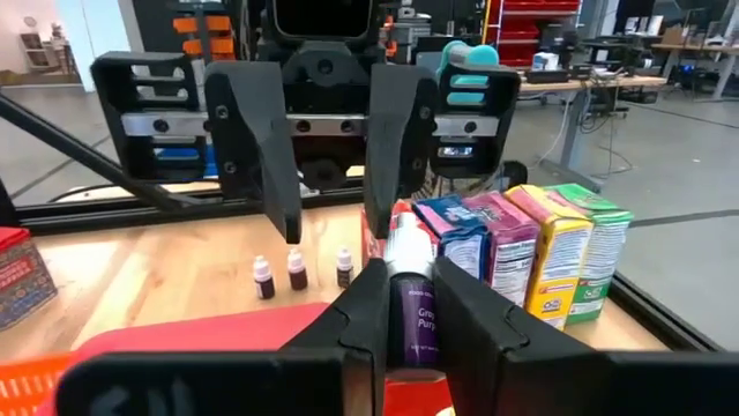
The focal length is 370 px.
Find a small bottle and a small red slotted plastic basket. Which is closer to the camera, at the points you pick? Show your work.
Small bottle: pixel (262, 275), depth: about 38.9 cm
Small red slotted plastic basket: pixel (29, 377), depth: about 26.0 cm
Compare the depths: 26.0 < 38.9
Closer: small red slotted plastic basket
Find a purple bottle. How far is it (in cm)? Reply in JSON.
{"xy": [409, 252], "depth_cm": 11.4}
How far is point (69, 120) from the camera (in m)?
3.612
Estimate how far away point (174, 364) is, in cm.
3.4
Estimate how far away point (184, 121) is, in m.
0.164
